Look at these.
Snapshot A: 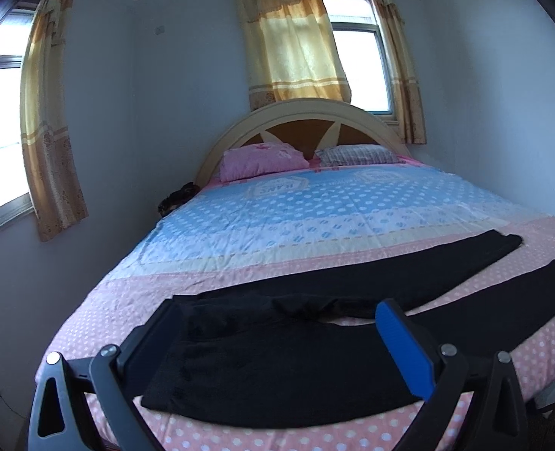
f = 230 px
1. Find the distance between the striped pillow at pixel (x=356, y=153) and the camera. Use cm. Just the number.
158
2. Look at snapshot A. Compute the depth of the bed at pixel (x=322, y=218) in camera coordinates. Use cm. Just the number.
72
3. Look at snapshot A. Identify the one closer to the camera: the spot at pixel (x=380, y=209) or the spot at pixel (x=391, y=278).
spot at pixel (x=391, y=278)
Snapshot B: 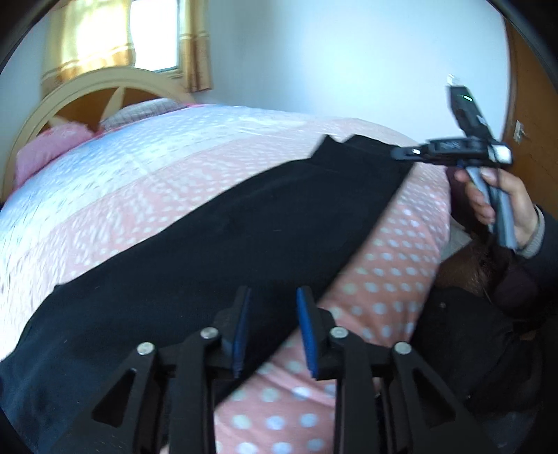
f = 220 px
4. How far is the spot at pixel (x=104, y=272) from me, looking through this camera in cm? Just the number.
15
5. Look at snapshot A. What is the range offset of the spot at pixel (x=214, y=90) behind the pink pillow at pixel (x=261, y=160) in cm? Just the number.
23
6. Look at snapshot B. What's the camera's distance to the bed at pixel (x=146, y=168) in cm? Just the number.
37
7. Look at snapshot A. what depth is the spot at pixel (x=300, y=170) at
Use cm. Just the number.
150
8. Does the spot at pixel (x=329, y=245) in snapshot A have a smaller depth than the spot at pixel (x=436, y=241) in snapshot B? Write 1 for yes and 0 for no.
0
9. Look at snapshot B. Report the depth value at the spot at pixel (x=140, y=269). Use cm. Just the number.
17
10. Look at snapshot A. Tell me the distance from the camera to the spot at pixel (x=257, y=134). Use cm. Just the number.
183
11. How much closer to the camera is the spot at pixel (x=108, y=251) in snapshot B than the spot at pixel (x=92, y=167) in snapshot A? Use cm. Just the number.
100
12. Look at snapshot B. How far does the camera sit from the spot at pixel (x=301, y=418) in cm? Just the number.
10
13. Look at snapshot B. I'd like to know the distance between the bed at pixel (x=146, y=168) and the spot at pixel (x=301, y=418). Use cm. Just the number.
47
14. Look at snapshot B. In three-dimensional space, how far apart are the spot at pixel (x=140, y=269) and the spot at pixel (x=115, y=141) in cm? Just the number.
84
